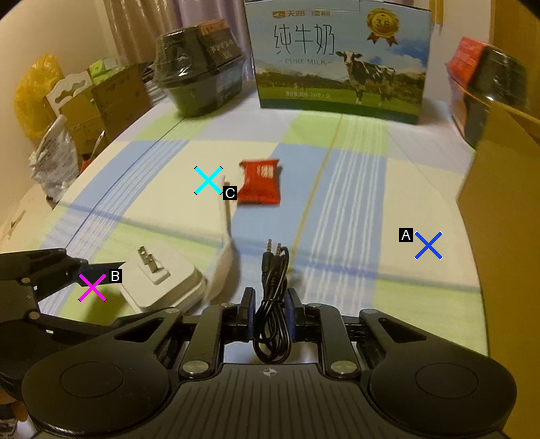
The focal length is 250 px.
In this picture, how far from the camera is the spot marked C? Approx. 11.6 inches
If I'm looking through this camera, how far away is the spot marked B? Approx. 8.4 inches
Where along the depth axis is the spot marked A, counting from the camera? Approx. 8.0 inches
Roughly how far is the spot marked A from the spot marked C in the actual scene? Approx. 9.9 inches
